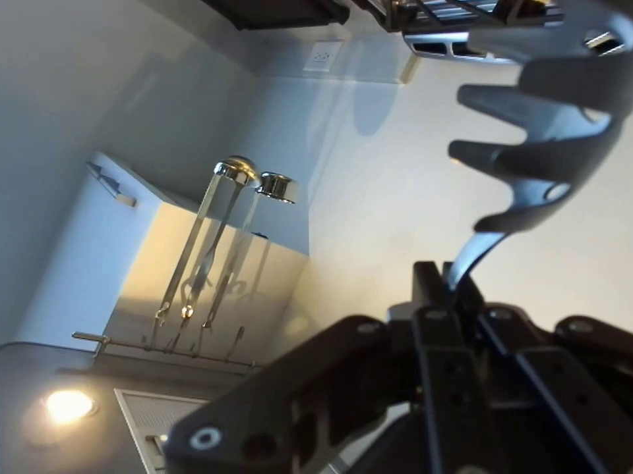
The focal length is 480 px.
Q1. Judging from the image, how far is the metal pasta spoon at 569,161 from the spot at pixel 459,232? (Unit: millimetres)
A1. 617

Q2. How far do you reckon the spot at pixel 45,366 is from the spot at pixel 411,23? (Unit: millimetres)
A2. 787

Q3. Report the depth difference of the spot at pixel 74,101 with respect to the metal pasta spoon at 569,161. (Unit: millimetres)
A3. 1180

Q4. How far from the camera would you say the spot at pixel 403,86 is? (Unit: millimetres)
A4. 904

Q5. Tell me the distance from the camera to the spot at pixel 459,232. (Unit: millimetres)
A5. 727

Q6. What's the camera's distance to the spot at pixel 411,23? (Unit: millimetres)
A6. 829

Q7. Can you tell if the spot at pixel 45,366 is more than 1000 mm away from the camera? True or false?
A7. False.

